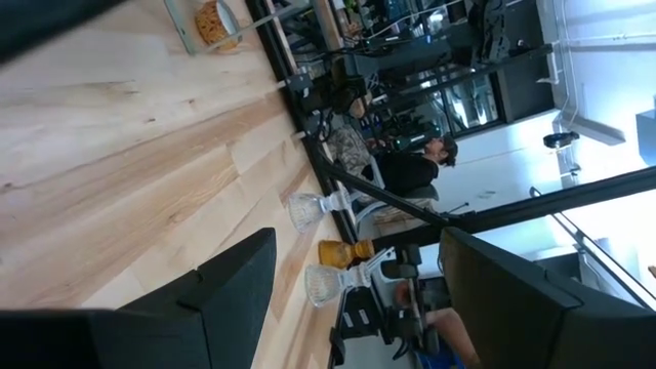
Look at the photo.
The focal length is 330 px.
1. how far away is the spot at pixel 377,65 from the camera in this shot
65.1cm
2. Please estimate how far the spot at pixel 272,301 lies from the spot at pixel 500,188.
463.3cm
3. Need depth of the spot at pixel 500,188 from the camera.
441.6cm
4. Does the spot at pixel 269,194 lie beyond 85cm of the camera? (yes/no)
no
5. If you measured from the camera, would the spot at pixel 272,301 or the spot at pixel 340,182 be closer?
the spot at pixel 272,301
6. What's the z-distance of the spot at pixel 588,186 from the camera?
65.1cm
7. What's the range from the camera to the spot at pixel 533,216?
68.3cm
